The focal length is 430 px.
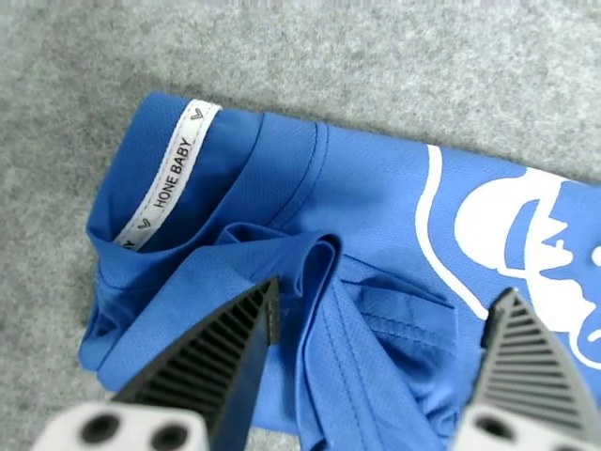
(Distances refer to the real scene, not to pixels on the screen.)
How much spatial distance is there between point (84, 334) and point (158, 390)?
94 mm

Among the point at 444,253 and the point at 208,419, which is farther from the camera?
the point at 444,253

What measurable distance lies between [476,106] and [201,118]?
4.40 inches

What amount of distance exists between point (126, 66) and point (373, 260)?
0.406 feet

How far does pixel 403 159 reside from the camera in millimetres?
163

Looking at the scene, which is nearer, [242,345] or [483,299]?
[242,345]

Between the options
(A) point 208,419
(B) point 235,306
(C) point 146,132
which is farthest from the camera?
(C) point 146,132

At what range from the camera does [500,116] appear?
0.583ft

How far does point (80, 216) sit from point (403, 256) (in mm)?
128

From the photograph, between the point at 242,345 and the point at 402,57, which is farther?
the point at 402,57

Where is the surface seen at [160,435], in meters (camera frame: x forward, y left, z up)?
(0.071, 0.022, -0.035)

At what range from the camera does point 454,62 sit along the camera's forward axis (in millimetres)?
177

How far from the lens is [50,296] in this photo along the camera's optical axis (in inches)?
6.63

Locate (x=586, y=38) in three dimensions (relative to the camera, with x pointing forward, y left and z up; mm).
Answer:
(178, -123, 77)

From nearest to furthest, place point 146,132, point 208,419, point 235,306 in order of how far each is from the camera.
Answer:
point 208,419
point 235,306
point 146,132

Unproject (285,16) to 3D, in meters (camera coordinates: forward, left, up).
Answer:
(0.174, 0.003, 0.083)

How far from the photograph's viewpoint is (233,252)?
14.5 centimetres

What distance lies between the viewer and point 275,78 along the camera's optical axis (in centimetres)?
17.4

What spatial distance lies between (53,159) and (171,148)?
5.0cm

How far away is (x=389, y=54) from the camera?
6.92 inches

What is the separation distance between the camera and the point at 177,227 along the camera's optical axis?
161mm

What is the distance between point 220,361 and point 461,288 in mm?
111

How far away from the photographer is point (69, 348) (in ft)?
0.55
